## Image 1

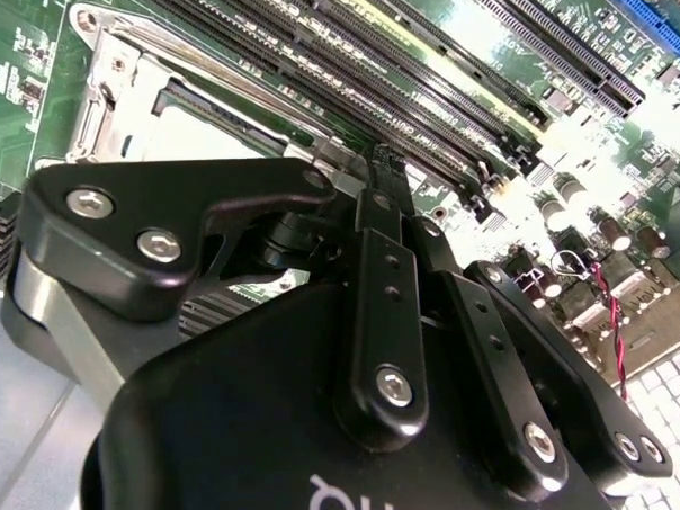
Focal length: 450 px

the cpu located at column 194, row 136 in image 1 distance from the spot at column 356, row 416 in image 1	111 millimetres.
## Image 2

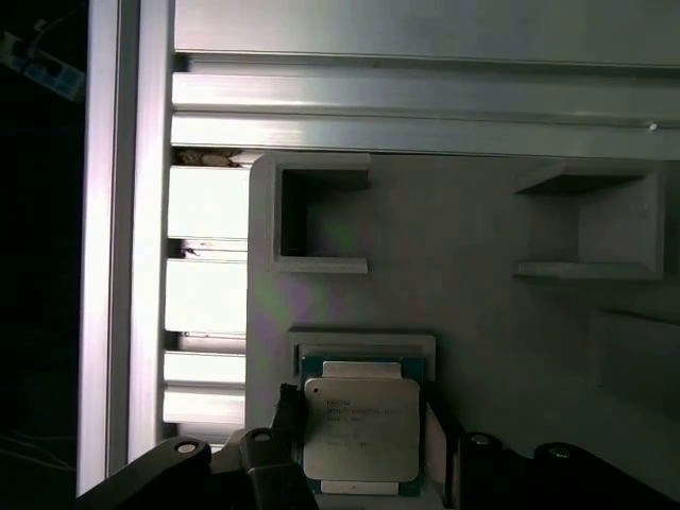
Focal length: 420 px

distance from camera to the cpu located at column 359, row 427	152 millimetres.
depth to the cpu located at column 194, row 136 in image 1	142 millimetres.
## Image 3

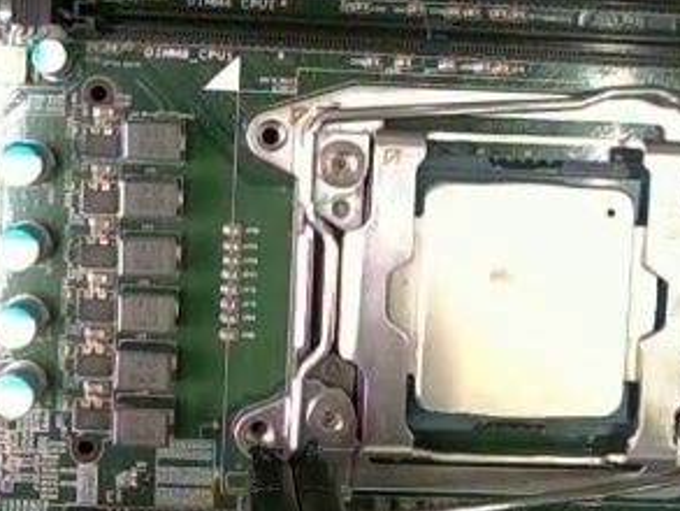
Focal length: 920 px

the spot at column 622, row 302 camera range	175 millimetres.
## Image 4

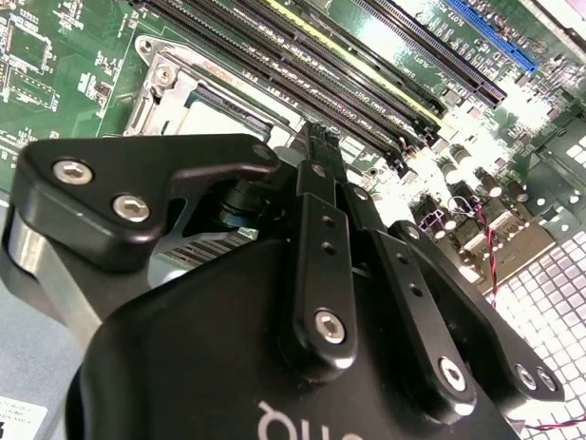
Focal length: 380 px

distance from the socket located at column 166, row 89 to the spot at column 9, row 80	78 millimetres.
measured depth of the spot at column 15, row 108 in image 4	183 millimetres.
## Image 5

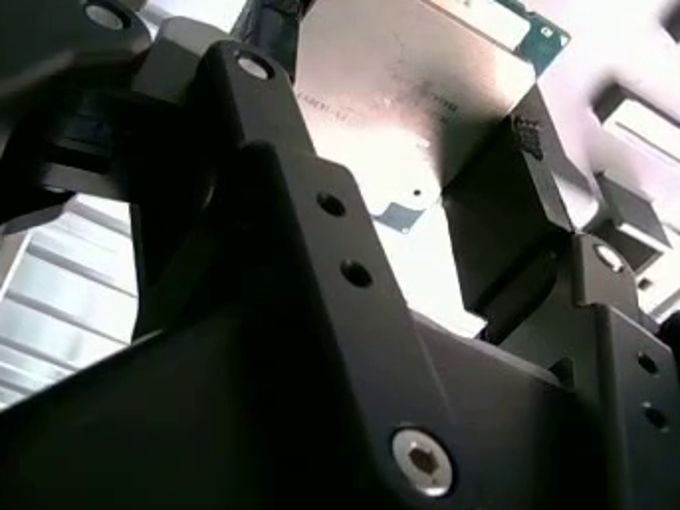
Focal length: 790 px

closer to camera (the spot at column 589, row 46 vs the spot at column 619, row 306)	The spot at column 619, row 306.
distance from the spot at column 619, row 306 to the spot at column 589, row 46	259 millimetres.
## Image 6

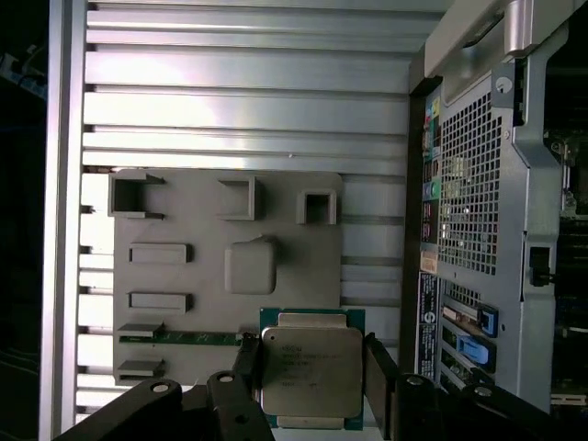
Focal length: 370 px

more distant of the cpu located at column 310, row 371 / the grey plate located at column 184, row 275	The grey plate.
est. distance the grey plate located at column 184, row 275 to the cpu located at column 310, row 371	227 millimetres.
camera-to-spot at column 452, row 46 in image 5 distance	141 millimetres.
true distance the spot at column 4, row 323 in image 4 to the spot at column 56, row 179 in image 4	145 millimetres.
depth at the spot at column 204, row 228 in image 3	172 millimetres.
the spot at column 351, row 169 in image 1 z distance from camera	151 millimetres.
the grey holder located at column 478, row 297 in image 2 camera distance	171 millimetres.
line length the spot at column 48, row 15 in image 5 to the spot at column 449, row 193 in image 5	88 millimetres.
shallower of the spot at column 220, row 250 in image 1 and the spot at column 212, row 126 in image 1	The spot at column 220, row 250 in image 1.
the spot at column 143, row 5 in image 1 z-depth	126 millimetres.
